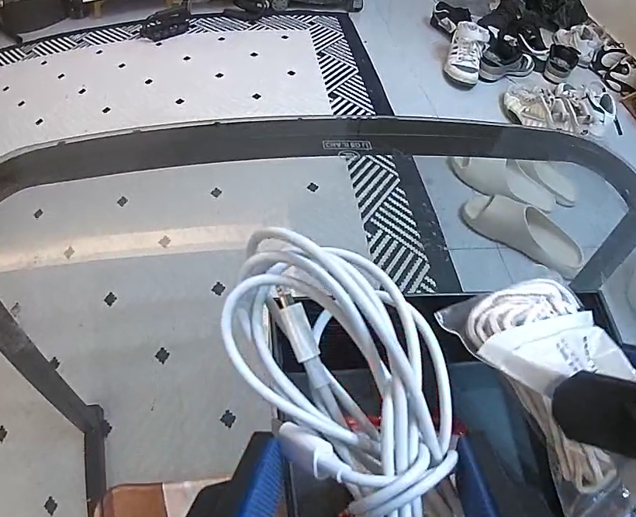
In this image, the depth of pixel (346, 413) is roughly 0.122 metres.
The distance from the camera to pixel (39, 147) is 0.367 metres.
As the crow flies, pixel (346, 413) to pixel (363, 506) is 0.029 metres.
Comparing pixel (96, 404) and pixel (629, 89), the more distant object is pixel (629, 89).
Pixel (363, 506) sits 0.097 metres from the camera.
